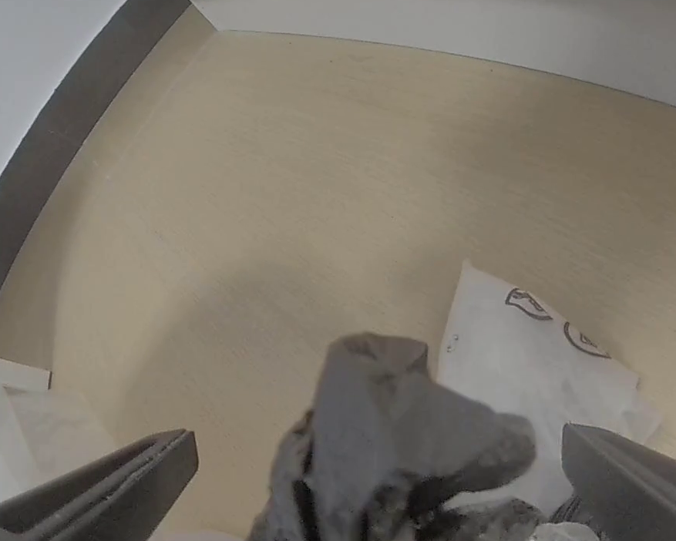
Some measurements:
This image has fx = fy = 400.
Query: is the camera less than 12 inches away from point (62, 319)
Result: no
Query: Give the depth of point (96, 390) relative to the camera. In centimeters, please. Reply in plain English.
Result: The range from the camera to point (96, 390) is 36.1 centimeters.
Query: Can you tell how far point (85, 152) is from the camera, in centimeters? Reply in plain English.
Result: Point (85, 152) is at a depth of 60.6 centimeters.
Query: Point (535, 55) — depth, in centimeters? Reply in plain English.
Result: In this image, the depth of point (535, 55) is roughly 22.1 centimeters.
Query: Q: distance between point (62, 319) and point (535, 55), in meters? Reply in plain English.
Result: The segment joining point (62, 319) and point (535, 55) has a length of 0.566 meters.
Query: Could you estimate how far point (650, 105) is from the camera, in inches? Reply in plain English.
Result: Point (650, 105) sits 7.4 inches from the camera.
